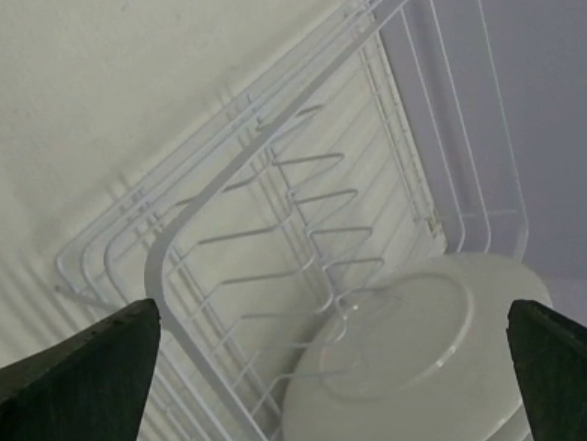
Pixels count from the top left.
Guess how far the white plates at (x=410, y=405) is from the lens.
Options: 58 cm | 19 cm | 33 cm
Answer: 33 cm
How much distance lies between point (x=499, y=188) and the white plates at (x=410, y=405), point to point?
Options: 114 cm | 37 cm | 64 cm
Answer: 37 cm
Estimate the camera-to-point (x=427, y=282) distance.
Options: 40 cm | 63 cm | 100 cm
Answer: 40 cm
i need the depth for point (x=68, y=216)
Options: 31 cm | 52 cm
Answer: 31 cm
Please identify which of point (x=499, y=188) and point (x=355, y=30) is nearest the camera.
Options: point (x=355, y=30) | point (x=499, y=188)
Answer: point (x=355, y=30)
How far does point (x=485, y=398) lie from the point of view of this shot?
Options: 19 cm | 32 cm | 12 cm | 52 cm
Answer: 32 cm
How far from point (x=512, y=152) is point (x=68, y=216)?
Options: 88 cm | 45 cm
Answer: 45 cm
